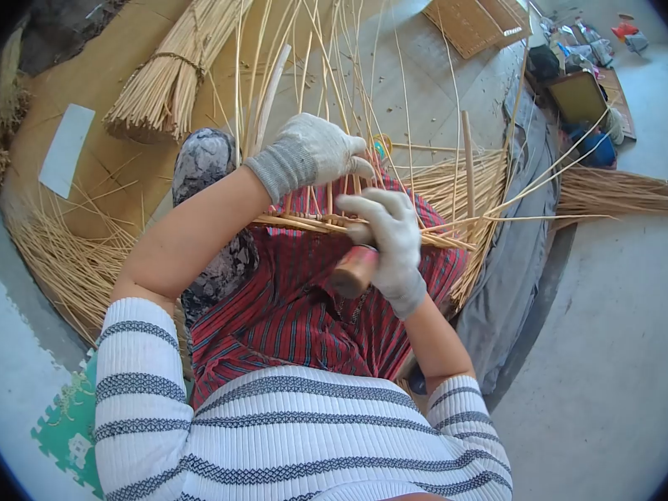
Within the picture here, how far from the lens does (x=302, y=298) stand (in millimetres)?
484

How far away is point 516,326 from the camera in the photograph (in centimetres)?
111.1

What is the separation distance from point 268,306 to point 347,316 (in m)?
0.16

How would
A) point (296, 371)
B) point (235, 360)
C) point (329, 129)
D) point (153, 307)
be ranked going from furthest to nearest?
point (235, 360), point (329, 129), point (296, 371), point (153, 307)

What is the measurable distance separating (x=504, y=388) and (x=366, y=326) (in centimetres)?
120.2

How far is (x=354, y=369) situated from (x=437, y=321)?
15.3cm

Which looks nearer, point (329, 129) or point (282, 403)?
point (282, 403)

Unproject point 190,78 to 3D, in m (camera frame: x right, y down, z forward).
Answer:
(-0.424, -0.503, 0.540)

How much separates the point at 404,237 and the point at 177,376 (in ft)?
0.91

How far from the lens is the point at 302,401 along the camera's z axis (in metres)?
0.22

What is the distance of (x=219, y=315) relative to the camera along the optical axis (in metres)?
0.36

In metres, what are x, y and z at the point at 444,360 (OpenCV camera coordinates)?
(0.176, 0.177, 0.359)

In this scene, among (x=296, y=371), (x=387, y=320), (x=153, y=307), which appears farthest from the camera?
(x=387, y=320)

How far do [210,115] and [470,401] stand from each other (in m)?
0.97

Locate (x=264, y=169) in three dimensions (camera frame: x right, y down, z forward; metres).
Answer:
(-0.073, -0.085, 0.254)

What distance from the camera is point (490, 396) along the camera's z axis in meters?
1.07

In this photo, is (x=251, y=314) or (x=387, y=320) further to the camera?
(x=387, y=320)

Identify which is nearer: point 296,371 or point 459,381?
point 296,371

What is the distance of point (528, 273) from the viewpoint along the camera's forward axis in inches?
41.25

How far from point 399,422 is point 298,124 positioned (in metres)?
0.36

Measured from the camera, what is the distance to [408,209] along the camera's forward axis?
0.933ft

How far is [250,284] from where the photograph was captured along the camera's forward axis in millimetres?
393

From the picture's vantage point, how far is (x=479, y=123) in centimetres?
99.3
